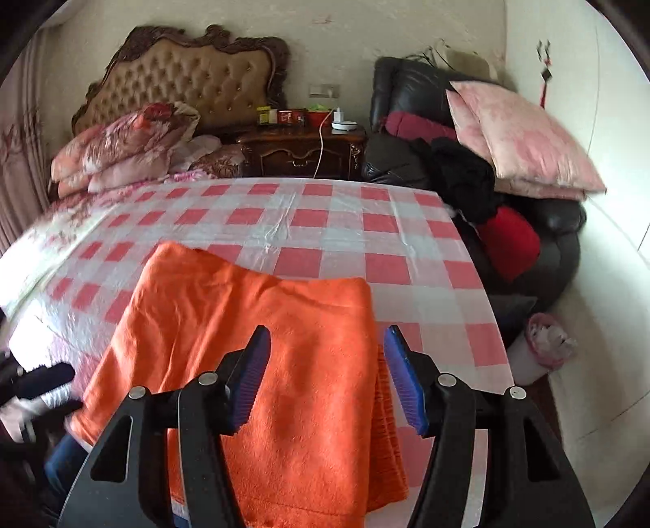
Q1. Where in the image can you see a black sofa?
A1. x=410, y=98

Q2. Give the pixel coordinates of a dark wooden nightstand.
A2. x=303, y=152

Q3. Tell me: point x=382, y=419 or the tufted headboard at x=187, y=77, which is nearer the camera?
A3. point x=382, y=419

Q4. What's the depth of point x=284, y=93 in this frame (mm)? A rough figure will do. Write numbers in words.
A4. one thousand one hundred eighty-seven millimetres

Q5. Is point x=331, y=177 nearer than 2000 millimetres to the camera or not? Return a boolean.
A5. true

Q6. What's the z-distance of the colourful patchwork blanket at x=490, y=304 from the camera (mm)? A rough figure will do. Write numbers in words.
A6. not visible

